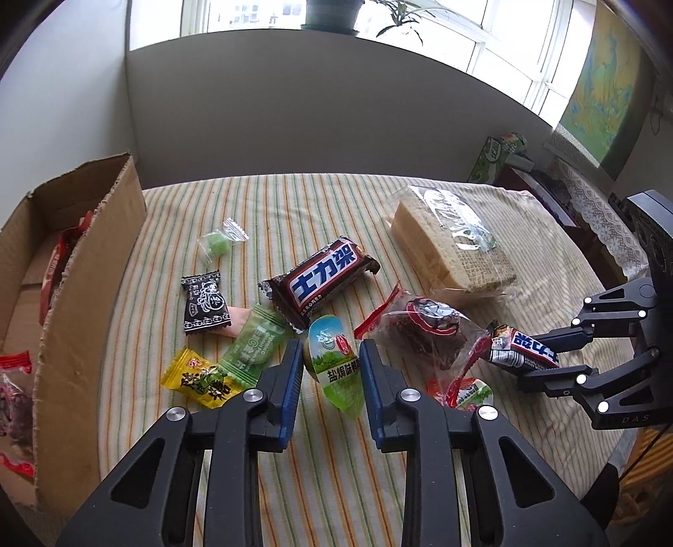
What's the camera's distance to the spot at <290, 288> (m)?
~0.153m
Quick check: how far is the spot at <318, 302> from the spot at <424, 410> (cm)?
~9.6cm
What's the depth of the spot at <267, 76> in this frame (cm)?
~45.5cm
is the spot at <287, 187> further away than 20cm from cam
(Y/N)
Y
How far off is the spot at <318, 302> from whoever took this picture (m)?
~0.155m
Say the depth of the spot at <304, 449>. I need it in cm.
~11.0cm
